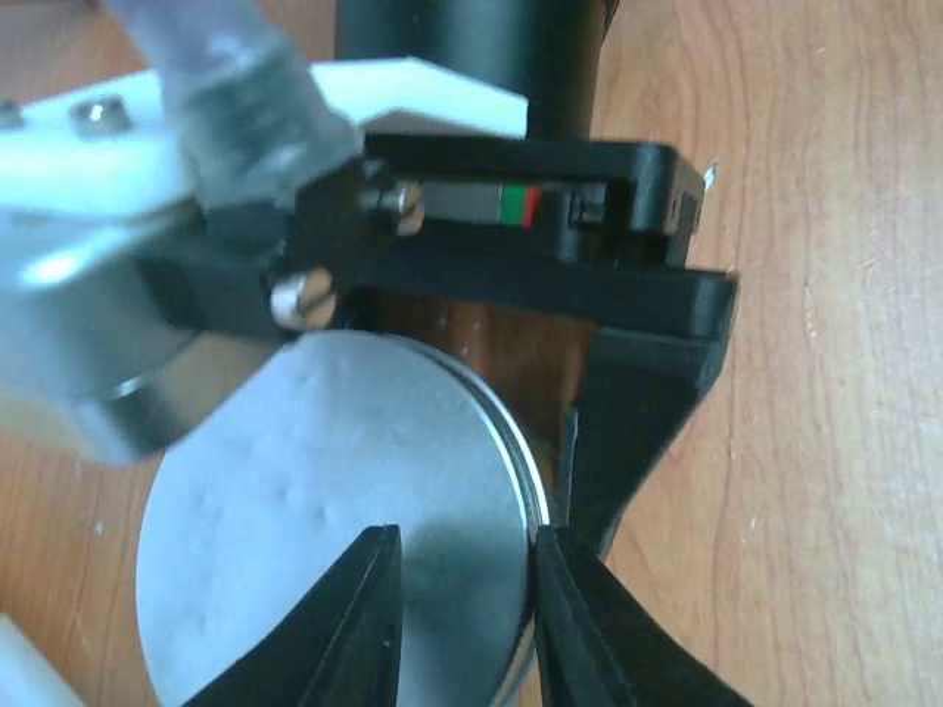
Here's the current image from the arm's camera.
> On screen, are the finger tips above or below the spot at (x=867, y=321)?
below
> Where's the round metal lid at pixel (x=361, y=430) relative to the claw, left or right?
left
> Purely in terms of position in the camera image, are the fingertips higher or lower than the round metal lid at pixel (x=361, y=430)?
lower
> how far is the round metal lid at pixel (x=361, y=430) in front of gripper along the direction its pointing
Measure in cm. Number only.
1.9
